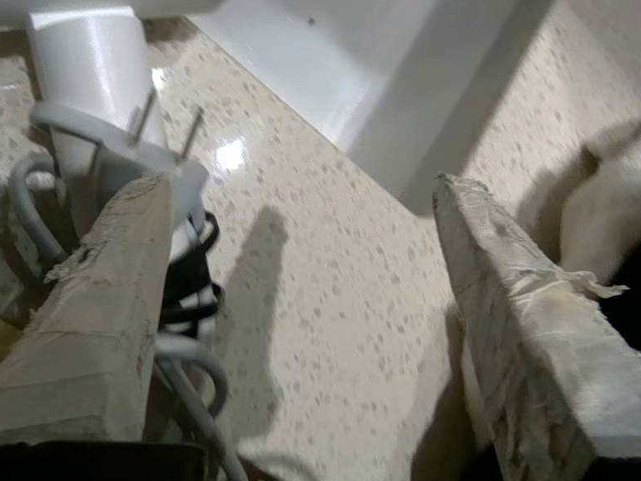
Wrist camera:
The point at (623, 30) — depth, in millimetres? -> ~347 mm
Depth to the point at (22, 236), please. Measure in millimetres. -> ~177 mm
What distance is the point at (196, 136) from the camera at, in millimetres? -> ~210 mm
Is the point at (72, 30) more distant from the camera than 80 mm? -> yes
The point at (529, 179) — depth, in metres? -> ~0.301 m
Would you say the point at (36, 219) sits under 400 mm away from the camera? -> yes
